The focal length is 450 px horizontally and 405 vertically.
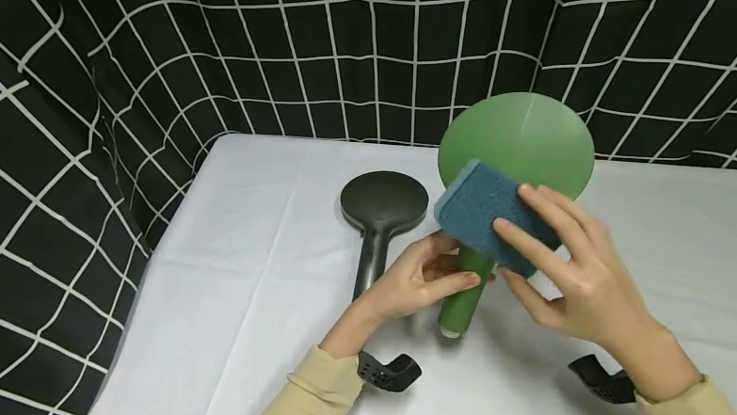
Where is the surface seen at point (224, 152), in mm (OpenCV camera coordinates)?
(-227, -97, 691)

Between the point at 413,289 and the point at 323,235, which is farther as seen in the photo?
the point at 323,235

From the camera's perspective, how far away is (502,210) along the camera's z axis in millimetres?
372

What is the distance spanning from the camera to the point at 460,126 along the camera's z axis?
413mm

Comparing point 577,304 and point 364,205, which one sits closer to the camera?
point 577,304

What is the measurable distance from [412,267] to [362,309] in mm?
63

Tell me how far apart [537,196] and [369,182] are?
12.86 inches

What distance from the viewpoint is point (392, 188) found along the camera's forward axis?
0.651 m

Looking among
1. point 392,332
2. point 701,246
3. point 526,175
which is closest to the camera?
point 526,175

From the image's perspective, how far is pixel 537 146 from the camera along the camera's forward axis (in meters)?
0.398

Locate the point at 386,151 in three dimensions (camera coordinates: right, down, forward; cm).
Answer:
(2.8, -9.7, 70.2)

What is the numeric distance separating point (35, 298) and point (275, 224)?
299 mm

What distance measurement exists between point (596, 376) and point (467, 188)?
217mm

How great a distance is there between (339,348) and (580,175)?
0.881 ft

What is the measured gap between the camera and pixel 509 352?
1.648 feet

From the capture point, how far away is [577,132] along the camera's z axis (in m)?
0.393

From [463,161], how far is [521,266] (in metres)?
0.113

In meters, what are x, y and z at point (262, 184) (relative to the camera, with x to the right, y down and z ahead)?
(-0.157, -0.038, 0.650)

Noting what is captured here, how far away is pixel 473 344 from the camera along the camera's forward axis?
0.508 meters

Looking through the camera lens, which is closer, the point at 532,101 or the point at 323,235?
the point at 532,101

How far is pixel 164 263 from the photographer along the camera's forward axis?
1.853 feet

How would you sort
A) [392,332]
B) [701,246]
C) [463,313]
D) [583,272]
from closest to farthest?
1. [583,272]
2. [463,313]
3. [392,332]
4. [701,246]

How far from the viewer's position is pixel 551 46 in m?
0.514
